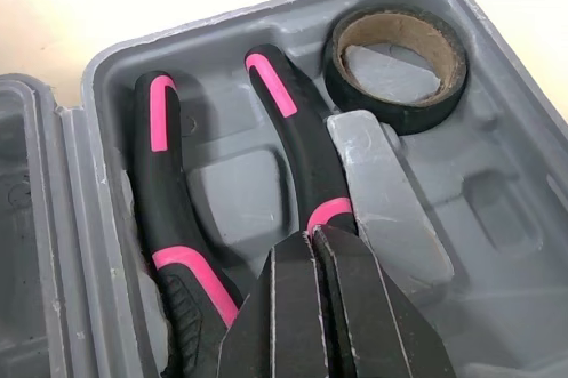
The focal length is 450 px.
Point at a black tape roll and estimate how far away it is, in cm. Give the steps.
Pixel: (414, 29)
Edges: (330, 38), (461, 92)
Span in pixels = sqrt((461 - 330)^2 + (92 - 38)^2) = 142 px
Actual span: about 3.8 cm
Depth = focal length * actual span / span in pixels = 450 * 3.8 / 142 = 12.0 cm
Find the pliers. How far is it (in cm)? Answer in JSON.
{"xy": [201, 299], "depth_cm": 9.2}
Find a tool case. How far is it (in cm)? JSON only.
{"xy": [36, 326], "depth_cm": 10.5}
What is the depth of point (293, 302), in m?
0.069
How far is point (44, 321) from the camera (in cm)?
10.5
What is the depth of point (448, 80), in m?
0.120
